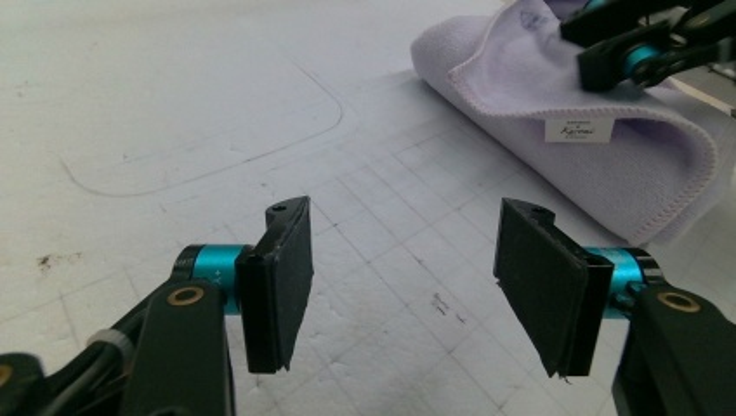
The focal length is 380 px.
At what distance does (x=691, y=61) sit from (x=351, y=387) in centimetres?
20.3

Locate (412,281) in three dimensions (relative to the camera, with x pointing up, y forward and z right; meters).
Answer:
(-0.031, 0.158, 0.018)

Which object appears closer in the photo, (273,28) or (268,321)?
(268,321)

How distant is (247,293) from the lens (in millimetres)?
72

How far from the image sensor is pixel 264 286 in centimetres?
7.2

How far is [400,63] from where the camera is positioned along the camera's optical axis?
29.1 cm

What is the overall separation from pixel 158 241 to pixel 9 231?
0.052m

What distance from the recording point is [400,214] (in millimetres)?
183

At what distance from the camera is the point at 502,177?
218mm

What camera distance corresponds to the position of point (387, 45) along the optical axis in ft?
1.016

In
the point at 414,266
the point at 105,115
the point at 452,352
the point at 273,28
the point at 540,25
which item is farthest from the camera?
the point at 273,28

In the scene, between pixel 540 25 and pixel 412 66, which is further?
pixel 412 66

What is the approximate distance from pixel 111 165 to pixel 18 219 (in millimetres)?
40

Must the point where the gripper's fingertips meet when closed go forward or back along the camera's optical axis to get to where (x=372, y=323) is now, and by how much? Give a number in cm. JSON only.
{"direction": "forward", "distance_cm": 2.8}

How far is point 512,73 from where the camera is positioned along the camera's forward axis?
8.59 inches

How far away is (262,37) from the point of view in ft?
0.917

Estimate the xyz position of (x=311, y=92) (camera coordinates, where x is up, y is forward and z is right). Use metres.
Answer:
(0.074, 0.240, -0.036)

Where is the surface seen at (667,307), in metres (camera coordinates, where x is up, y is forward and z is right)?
(-0.017, 0.064, 0.051)

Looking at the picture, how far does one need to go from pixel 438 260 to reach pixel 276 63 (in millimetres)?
179

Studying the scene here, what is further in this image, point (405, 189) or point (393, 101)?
point (393, 101)

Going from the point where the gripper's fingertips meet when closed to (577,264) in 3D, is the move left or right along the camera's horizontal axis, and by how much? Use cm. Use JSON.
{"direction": "right", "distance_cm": 3.0}

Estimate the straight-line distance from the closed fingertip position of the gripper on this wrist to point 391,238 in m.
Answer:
0.059

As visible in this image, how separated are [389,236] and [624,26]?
0.183 meters

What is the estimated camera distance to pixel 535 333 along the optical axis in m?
0.085

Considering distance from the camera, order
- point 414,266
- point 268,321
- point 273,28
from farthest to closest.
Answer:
point 273,28, point 414,266, point 268,321

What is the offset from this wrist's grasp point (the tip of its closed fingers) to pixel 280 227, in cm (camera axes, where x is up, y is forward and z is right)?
(0.3, -2.8, -3.0)

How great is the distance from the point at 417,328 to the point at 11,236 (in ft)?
0.507
